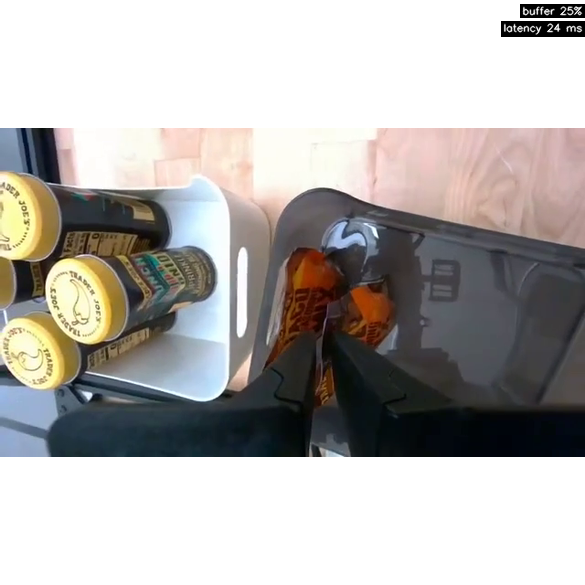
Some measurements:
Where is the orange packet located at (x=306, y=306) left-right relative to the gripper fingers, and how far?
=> Left by 0.2 inches.
